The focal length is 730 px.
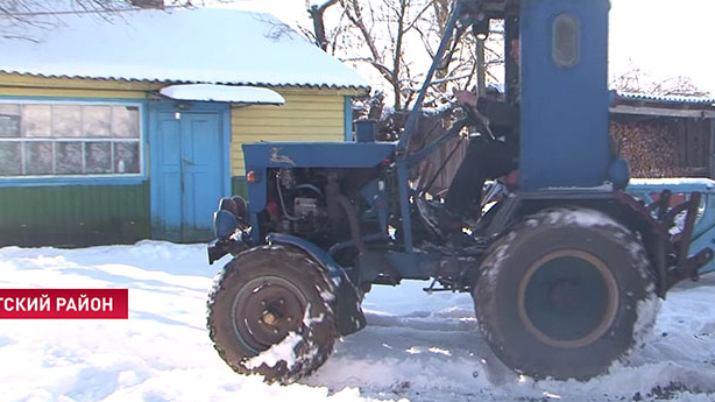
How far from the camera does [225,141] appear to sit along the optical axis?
41.1ft

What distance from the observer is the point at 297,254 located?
4.81 m

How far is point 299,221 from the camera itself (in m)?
5.38

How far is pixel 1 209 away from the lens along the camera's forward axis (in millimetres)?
10953

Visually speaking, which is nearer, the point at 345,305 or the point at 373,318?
the point at 345,305

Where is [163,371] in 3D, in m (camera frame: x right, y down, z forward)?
(-1.33, 1.16, 4.95)

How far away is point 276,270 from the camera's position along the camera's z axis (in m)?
4.80

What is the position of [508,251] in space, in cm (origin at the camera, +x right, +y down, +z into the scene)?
(96, 32, 464)

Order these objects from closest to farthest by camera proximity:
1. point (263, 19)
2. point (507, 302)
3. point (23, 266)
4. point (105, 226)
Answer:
point (507, 302), point (23, 266), point (105, 226), point (263, 19)

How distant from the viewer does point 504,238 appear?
4.71 meters

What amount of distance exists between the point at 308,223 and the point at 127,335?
183 cm

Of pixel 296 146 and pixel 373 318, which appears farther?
pixel 373 318

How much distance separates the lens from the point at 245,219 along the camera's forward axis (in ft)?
18.0

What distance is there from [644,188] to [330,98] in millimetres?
6791

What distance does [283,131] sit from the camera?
43.3 ft

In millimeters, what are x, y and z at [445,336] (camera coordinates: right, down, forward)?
(719, 1107, 5960)

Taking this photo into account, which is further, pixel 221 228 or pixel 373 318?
pixel 373 318

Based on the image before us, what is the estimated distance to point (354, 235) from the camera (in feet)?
16.9

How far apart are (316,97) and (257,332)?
8968 millimetres

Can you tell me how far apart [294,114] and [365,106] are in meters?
7.85

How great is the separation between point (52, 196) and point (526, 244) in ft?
29.3

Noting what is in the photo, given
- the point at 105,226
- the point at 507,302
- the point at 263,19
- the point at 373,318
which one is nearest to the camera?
the point at 507,302

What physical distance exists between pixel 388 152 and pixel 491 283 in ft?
3.79
